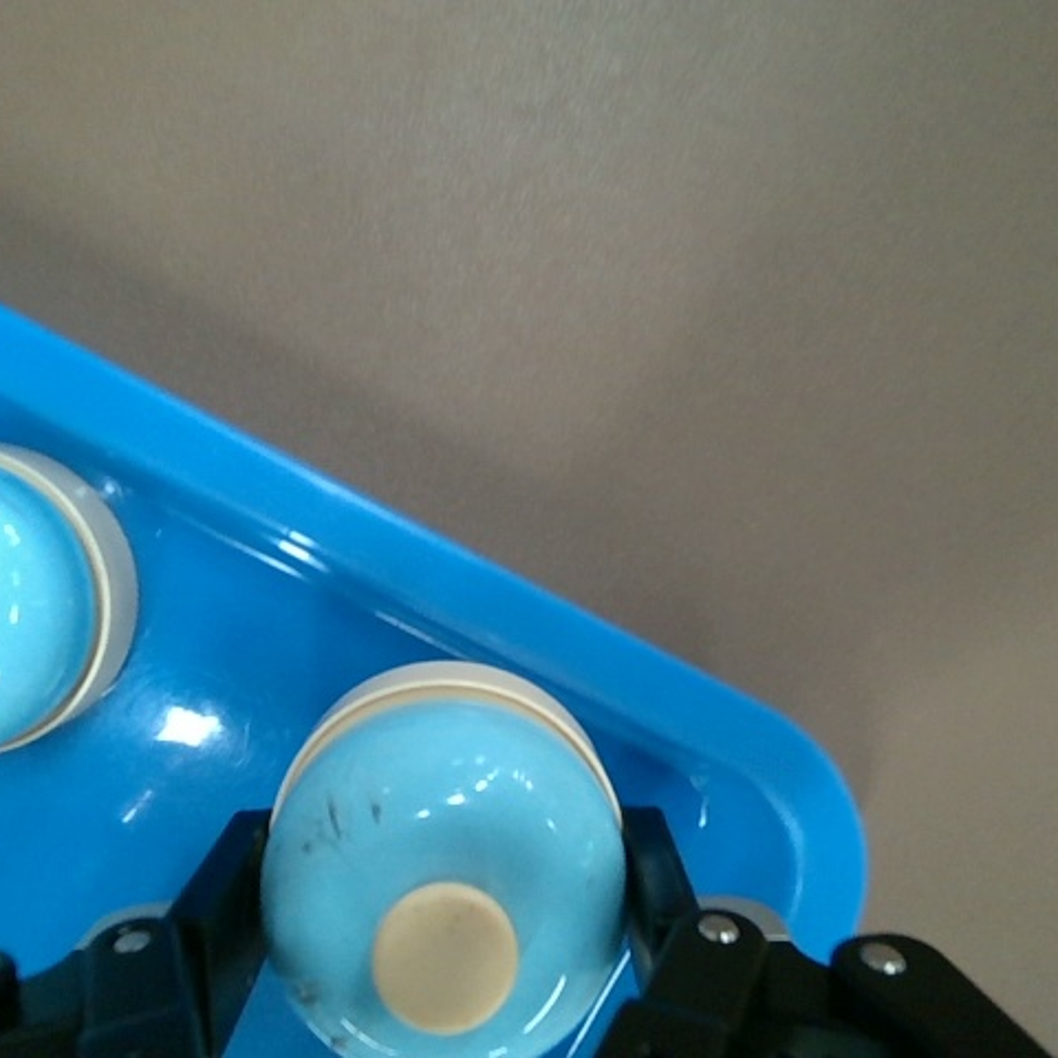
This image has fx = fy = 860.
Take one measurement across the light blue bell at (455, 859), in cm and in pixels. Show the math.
Physical span ~ 5.5 cm
Endpoints: (263, 859), (624, 859)
Span in the image = 624 - 263 = 361 px
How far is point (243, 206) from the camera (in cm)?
17.8
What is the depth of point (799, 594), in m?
0.187
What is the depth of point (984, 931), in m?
0.196
